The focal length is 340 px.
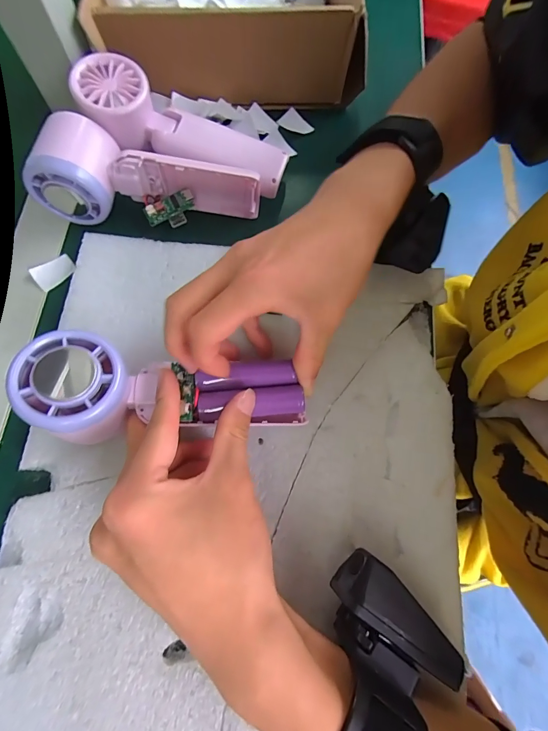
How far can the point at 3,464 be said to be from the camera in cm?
22.9

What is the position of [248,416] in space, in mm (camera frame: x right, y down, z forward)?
(-15, 30, 198)

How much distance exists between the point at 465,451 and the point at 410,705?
25.2 centimetres

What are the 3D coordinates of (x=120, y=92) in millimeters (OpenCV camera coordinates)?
(-113, -202, 253)

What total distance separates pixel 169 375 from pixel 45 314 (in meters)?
0.138

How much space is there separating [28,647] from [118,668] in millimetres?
52

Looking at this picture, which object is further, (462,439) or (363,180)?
(462,439)

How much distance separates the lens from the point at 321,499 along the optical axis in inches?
8.70

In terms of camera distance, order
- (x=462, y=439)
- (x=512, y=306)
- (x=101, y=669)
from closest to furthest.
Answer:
(x=101, y=669), (x=512, y=306), (x=462, y=439)

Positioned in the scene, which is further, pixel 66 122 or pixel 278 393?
pixel 66 122

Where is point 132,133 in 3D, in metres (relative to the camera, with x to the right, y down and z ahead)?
(-0.110, -0.181, 0.266)

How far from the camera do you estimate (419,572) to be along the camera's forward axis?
0.696 ft

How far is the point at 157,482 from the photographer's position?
15.5 centimetres

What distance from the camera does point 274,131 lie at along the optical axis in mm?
309

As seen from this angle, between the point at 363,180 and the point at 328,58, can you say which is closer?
the point at 363,180

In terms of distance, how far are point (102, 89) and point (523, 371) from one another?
344 millimetres

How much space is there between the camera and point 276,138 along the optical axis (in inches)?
12.20

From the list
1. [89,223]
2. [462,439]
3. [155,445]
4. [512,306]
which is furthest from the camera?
[462,439]

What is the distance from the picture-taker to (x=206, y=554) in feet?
0.473

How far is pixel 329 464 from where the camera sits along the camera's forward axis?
22.6cm

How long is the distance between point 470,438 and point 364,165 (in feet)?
0.947

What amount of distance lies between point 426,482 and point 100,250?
289mm

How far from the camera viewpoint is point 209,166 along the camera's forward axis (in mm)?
248
